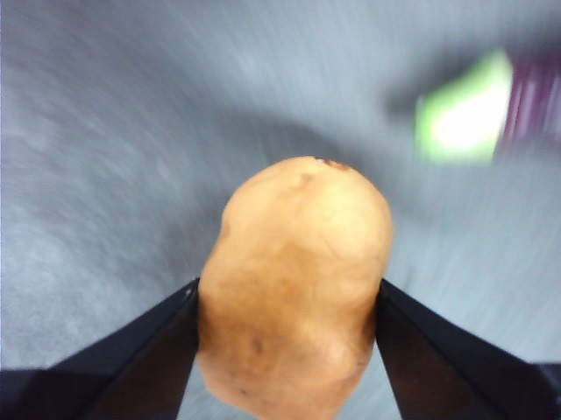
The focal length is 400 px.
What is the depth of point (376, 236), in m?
0.110
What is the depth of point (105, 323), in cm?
19.9
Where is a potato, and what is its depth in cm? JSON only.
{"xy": [297, 283], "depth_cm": 10.4}
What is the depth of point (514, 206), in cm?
16.6
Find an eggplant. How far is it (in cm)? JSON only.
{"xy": [473, 108], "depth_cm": 13.7}
